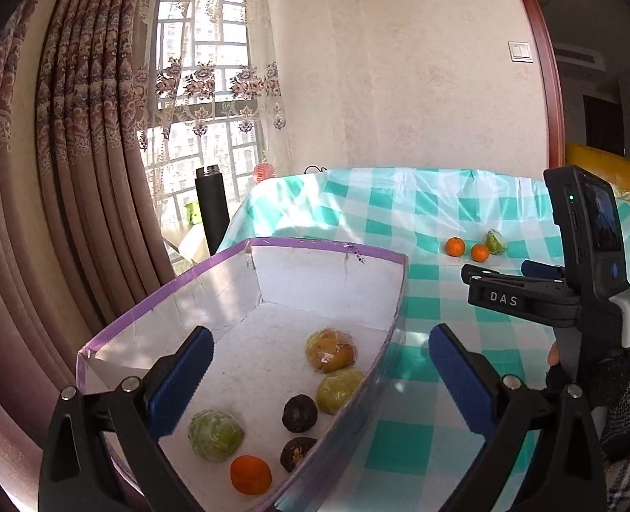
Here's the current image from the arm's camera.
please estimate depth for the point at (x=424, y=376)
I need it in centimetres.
approx. 25.9 centimetres
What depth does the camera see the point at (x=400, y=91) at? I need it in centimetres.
approx. 94.6 centimetres
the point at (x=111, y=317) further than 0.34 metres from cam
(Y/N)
Y
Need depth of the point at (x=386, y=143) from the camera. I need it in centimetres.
approx. 110.6 centimetres
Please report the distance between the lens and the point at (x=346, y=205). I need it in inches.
approx. 23.6 inches
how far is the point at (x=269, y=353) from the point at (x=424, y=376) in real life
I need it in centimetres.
approx. 20.0 centimetres
